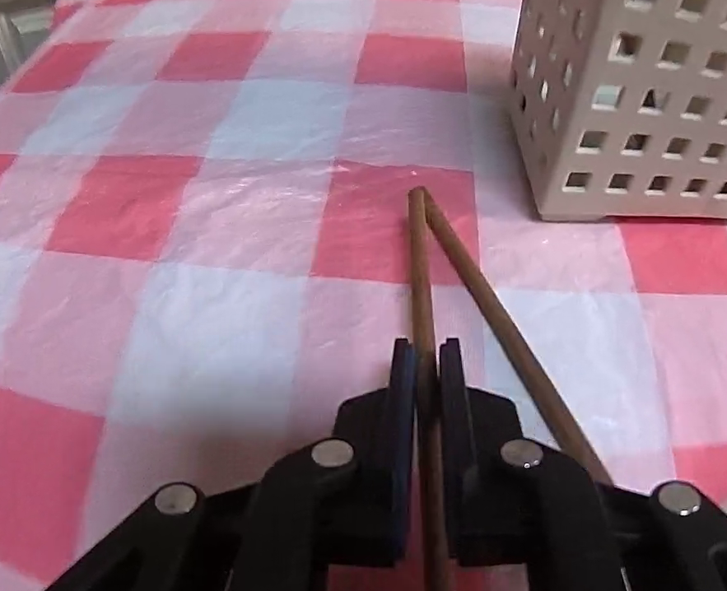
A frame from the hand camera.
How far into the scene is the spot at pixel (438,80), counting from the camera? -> 23.5 cm
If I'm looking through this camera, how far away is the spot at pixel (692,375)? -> 14.1 cm
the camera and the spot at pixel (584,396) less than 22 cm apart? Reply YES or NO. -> YES
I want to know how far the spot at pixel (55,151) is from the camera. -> 21.1 cm
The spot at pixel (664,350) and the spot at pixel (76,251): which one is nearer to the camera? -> the spot at pixel (664,350)
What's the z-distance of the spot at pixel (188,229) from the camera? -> 18.1 cm
